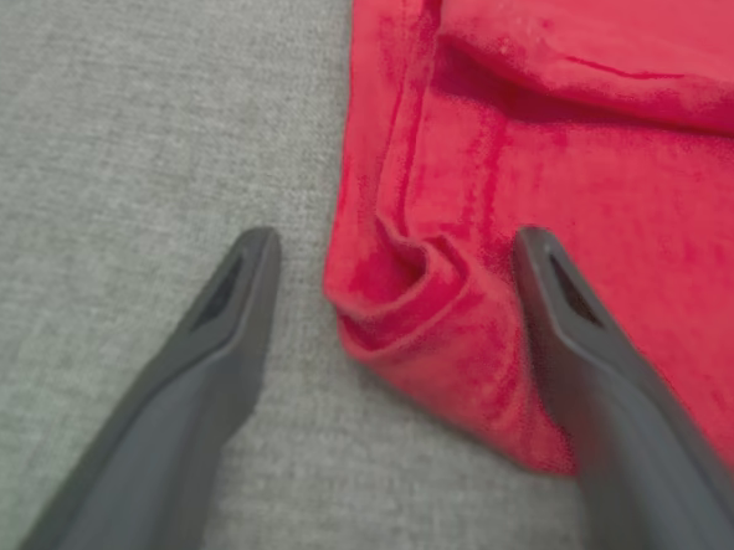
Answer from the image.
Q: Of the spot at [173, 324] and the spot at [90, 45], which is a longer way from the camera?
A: The spot at [90, 45].
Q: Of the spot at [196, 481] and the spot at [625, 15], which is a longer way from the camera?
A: The spot at [625, 15].
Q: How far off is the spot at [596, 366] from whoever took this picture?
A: ~7.4 cm.
